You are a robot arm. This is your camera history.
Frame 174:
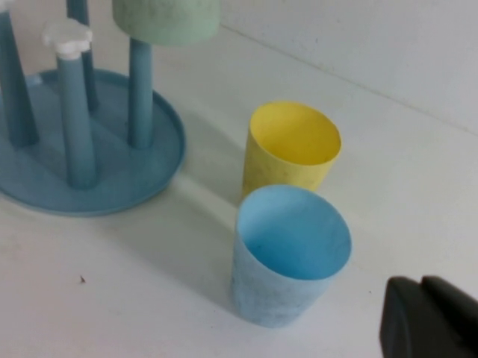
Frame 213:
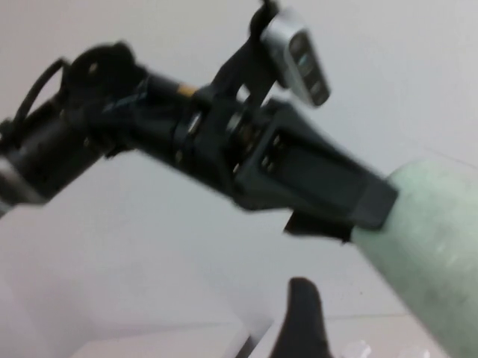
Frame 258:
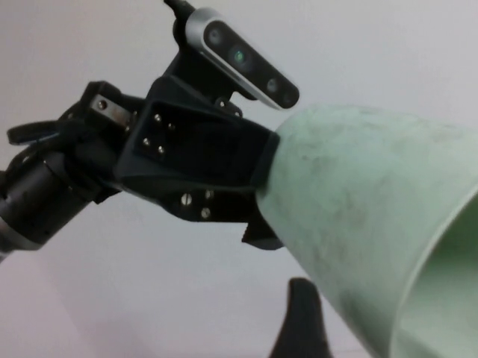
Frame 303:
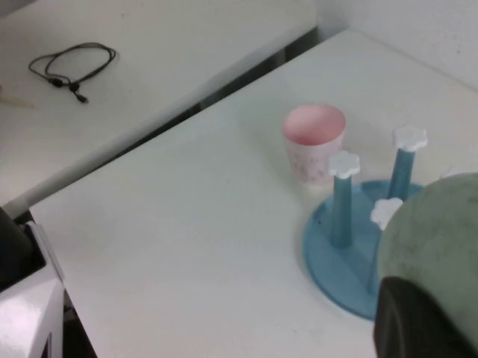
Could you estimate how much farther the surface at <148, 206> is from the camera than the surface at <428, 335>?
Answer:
533 millimeters
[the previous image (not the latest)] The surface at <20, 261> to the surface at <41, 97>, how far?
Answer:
280 millimeters
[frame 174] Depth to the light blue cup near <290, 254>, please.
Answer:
357 millimeters
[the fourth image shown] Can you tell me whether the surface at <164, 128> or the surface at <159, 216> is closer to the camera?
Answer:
the surface at <159, 216>
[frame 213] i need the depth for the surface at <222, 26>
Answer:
685 millimeters
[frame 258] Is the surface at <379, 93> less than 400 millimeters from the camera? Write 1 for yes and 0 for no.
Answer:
0
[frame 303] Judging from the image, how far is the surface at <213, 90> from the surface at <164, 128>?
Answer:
113 millimeters
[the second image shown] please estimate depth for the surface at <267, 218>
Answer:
791 millimeters
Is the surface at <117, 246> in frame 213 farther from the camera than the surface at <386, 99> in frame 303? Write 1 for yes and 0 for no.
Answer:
1
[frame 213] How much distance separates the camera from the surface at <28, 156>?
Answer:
316 millimeters
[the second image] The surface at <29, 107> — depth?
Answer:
333 millimeters
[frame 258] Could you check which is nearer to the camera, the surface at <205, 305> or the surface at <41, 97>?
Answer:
the surface at <41, 97>
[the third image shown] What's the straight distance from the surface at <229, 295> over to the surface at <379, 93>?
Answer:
404 millimeters
